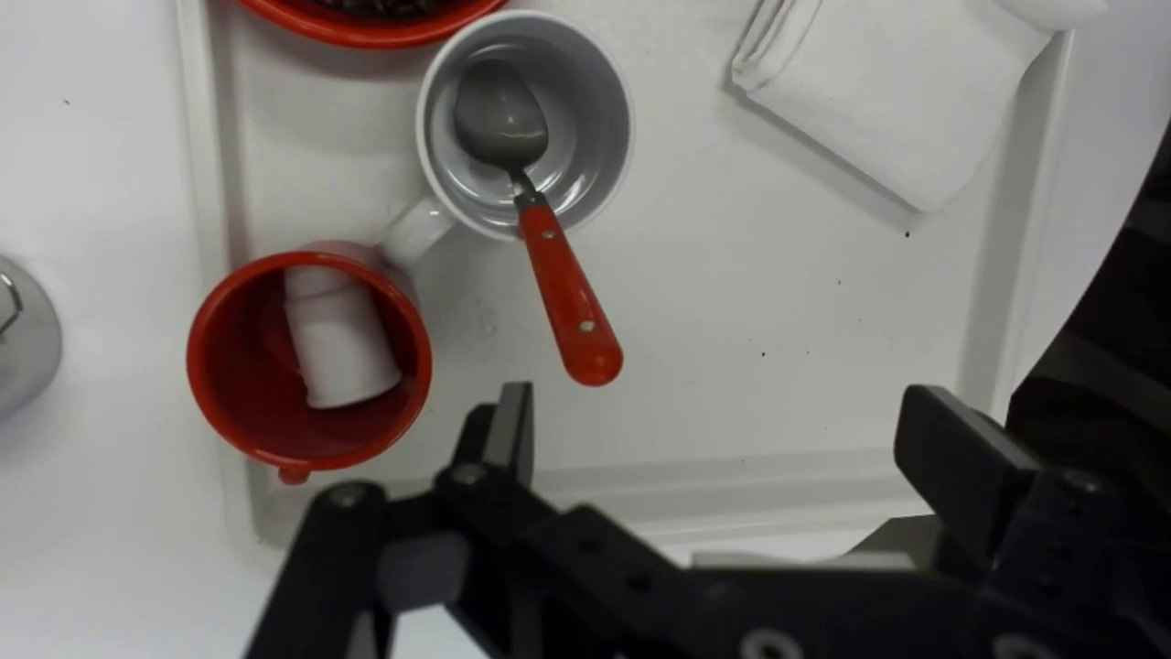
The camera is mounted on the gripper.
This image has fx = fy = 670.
1. If the red cup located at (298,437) gets towed away from the middle of the image, which side goes last, right or left?
right
2. If the red cup is pushed straight away from the mug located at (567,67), which way does the red cup slide in the image, left or right?
left
